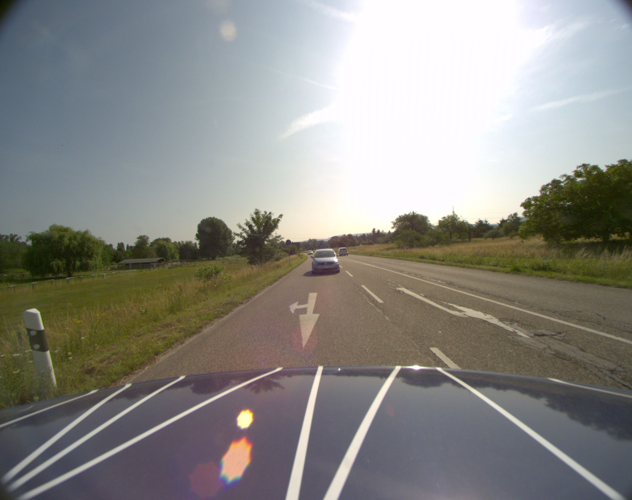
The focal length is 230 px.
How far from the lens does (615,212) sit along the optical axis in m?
17.2

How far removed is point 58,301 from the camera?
2138cm

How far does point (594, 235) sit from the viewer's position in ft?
62.5

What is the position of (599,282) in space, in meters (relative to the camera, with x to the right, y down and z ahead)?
(10.20, 1.16, 8.00)

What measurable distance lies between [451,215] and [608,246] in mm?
47557

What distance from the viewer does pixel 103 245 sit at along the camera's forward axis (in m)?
66.8

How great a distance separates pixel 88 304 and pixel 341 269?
22666 mm

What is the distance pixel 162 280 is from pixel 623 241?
173 ft

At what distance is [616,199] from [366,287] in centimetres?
2404

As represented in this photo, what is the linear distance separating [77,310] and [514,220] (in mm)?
78943

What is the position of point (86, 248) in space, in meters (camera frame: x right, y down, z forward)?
(-58.80, -0.28, 60.36)

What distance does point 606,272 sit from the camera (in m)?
8.30

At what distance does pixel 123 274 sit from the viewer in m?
57.0

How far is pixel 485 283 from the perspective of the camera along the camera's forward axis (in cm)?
893

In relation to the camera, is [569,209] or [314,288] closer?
[314,288]

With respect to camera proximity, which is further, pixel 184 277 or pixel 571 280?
pixel 184 277

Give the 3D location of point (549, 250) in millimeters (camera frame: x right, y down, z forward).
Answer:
(20313, -5, 19507)

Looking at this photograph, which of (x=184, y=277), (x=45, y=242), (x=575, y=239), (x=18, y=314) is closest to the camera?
(x=18, y=314)

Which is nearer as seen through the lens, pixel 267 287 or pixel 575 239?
pixel 267 287

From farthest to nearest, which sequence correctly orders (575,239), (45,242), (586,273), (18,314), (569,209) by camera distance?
(45,242) → (575,239) → (569,209) → (18,314) → (586,273)

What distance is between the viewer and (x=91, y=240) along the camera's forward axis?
202 feet

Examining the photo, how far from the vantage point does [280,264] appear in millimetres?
25118

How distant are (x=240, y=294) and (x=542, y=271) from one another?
13.7 meters
